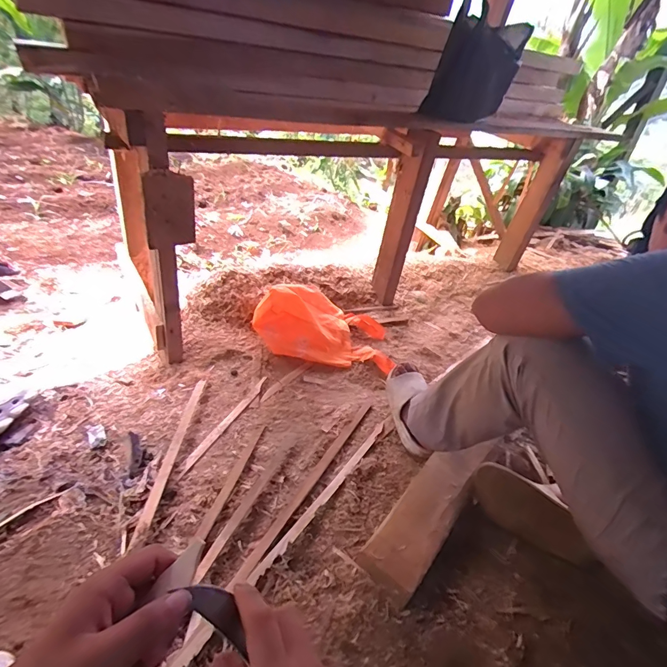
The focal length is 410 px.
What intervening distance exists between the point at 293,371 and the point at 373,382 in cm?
27.0

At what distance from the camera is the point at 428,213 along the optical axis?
8.008ft

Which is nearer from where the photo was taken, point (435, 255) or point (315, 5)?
point (315, 5)

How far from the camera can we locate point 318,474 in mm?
1002

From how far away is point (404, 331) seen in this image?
1.625 m

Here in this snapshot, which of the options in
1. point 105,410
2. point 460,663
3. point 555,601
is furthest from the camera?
point 105,410

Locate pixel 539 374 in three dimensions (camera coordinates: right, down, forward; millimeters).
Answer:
(343, 69, 675)

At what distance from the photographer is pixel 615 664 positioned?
739mm

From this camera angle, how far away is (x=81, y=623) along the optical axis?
254 mm

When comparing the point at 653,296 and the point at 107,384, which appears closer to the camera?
the point at 653,296

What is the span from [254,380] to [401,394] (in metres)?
0.447

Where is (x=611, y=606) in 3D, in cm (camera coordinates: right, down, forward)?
(56.5, 55.4, 82.3)

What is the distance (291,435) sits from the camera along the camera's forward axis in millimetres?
1101

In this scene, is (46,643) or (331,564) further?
(331,564)

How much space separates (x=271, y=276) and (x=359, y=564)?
1.041 meters

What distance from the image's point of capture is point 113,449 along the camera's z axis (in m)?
1.004

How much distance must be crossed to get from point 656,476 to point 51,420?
1.311 metres

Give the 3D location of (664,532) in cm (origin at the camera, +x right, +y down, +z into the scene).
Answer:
(48.8, 29.4, 59.9)

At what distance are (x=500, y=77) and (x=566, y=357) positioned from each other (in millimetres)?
1017

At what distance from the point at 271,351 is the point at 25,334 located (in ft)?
3.959

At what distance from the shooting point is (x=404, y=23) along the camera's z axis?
1.520 meters

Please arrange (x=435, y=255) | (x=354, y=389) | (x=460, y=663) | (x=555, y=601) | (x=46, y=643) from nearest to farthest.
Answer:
(x=46, y=643)
(x=460, y=663)
(x=555, y=601)
(x=354, y=389)
(x=435, y=255)

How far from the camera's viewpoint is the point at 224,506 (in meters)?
0.901
